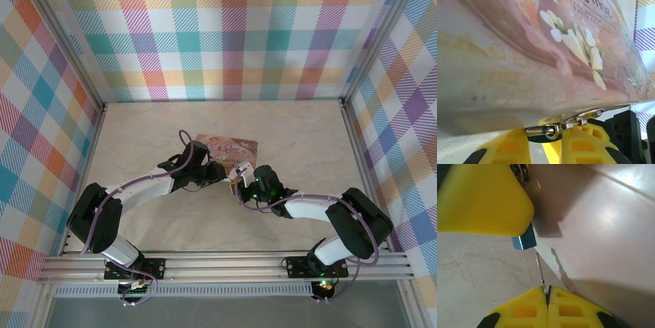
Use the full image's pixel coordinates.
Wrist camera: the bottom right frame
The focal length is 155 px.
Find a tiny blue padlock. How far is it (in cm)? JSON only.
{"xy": [523, 241], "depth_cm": 8.3}
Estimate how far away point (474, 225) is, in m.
0.053
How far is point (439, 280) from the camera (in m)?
0.218
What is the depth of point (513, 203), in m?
0.066
